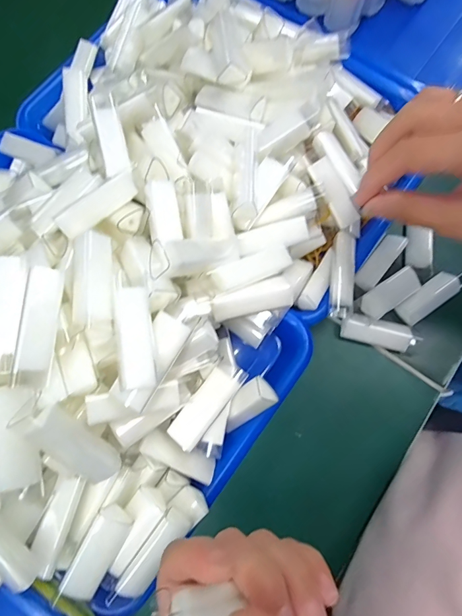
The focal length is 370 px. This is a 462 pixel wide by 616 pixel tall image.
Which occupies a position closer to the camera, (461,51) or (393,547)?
(393,547)

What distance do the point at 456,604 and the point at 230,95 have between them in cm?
35.5

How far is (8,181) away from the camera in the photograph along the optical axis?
0.969 feet

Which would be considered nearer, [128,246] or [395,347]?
[128,246]

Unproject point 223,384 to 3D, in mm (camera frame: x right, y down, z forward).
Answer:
(-5, 52, 250)

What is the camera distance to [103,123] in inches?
9.87

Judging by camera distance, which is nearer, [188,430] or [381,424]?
[188,430]

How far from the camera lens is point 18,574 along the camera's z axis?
196 millimetres

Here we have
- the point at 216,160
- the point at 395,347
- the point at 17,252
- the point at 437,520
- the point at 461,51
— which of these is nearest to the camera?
the point at 437,520

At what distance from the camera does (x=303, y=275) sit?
0.960 ft

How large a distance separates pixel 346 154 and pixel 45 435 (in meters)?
0.287

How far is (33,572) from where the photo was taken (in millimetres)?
204

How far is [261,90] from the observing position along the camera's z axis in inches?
11.46

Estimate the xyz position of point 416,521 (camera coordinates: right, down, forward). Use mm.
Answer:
(114, 131, 226)

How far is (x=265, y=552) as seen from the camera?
17.1 centimetres

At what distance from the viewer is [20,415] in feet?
0.649

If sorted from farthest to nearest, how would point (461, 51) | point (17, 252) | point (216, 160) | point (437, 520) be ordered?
1. point (461, 51)
2. point (216, 160)
3. point (17, 252)
4. point (437, 520)

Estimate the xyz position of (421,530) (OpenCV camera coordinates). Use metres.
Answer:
(0.114, 0.133, 0.220)

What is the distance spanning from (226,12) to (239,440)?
0.346m

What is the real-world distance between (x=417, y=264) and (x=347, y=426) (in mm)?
157

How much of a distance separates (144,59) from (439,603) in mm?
444

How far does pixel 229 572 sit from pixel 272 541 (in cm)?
4.3

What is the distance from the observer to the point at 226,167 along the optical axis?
0.268 m
